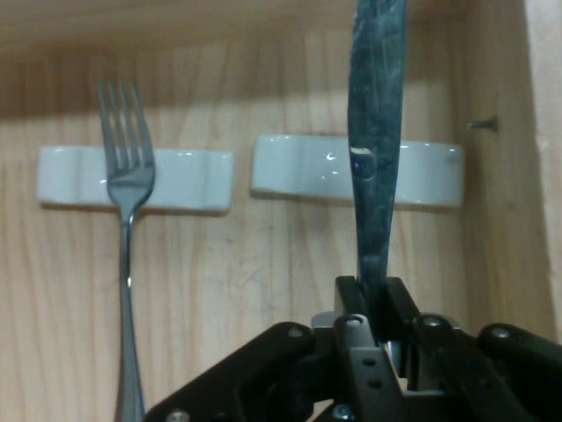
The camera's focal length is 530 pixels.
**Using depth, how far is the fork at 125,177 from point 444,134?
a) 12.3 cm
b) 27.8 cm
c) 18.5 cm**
c)

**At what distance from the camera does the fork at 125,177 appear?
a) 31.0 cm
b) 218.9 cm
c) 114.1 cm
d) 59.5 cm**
a)

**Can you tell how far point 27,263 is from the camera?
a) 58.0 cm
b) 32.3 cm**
b)

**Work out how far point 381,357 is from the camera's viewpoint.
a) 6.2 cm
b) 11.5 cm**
b)

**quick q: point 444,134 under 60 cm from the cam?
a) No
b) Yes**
b)

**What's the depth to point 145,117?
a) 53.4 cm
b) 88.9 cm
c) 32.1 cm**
c)

